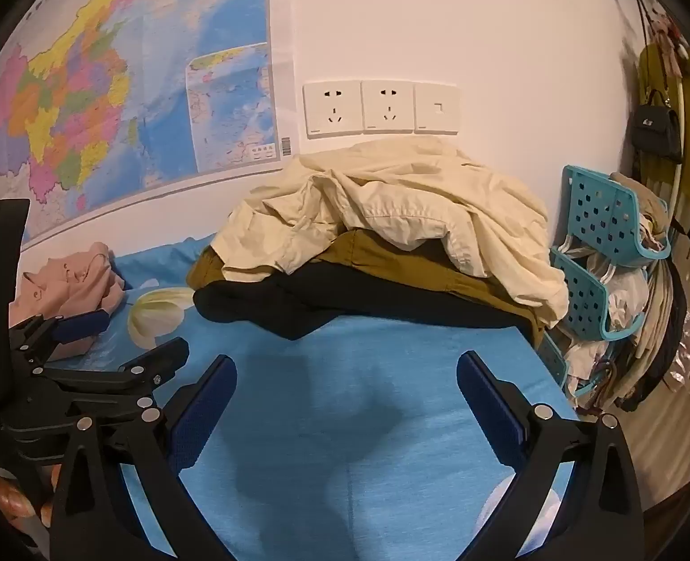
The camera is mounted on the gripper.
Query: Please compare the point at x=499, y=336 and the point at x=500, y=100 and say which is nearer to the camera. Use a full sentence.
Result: Comparing the point at x=499, y=336 and the point at x=500, y=100, the smaller distance from the camera belongs to the point at x=499, y=336.
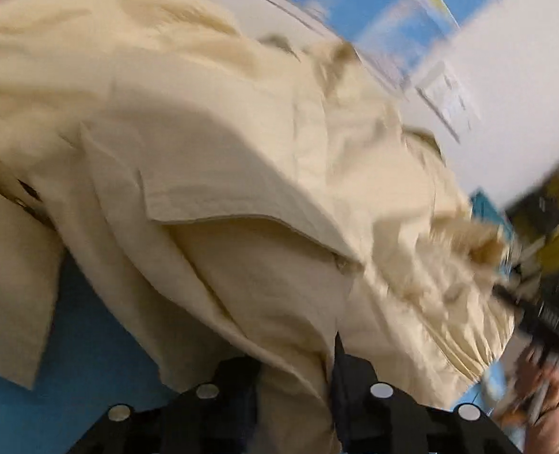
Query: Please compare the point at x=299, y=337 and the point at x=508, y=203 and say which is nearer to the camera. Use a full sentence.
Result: Comparing the point at x=299, y=337 and the point at x=508, y=203, the smaller distance from the camera belongs to the point at x=299, y=337.
